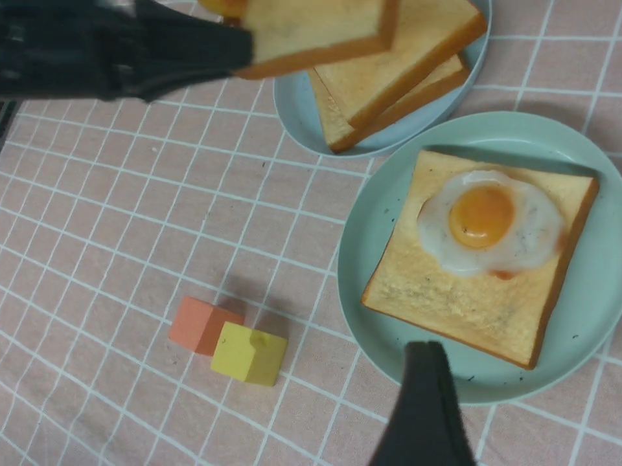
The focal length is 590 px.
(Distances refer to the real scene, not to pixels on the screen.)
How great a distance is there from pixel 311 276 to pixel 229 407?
0.379ft

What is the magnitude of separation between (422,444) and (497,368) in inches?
11.12

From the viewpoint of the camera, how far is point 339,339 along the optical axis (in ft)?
1.34

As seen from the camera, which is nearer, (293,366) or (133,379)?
(293,366)

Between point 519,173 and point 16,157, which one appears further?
point 16,157

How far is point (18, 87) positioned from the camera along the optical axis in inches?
13.57

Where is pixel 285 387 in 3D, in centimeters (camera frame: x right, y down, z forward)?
(-1.8, 11.1, 42.0)

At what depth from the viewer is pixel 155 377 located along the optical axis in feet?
1.63

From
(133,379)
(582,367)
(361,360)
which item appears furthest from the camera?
(133,379)

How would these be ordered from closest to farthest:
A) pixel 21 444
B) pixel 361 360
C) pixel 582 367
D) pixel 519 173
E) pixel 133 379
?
pixel 582 367 → pixel 519 173 → pixel 361 360 → pixel 133 379 → pixel 21 444

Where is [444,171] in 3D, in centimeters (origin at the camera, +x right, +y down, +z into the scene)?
(8.9, -4.1, 38.7)

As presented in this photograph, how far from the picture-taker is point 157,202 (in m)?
0.58

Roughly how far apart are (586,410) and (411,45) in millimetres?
262

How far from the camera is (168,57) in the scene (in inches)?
14.00

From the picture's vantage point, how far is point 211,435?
443 mm

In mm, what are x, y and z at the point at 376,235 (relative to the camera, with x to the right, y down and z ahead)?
(47, 2, 417)

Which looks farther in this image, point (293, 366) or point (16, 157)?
point (16, 157)

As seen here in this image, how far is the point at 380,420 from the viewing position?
37.2cm

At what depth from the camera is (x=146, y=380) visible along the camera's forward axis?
1.638 feet

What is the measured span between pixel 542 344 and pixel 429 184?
0.12 m

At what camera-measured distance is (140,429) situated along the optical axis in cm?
48.4

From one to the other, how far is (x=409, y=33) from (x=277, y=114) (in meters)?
0.13

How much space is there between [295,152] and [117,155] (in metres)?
0.24
